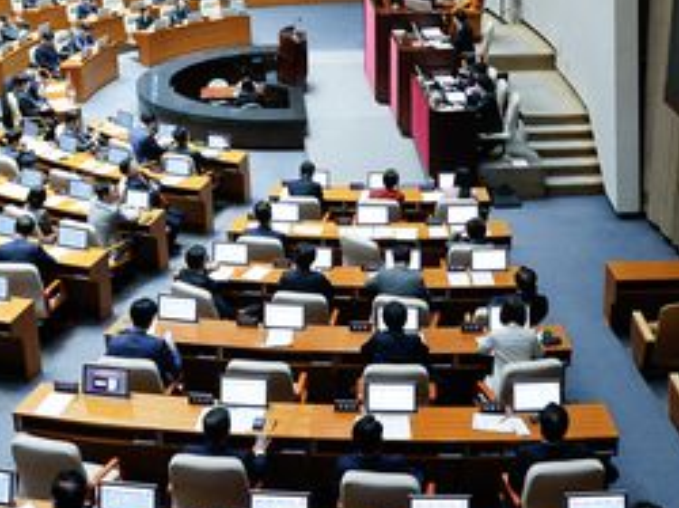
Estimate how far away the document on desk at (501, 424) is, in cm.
705.3
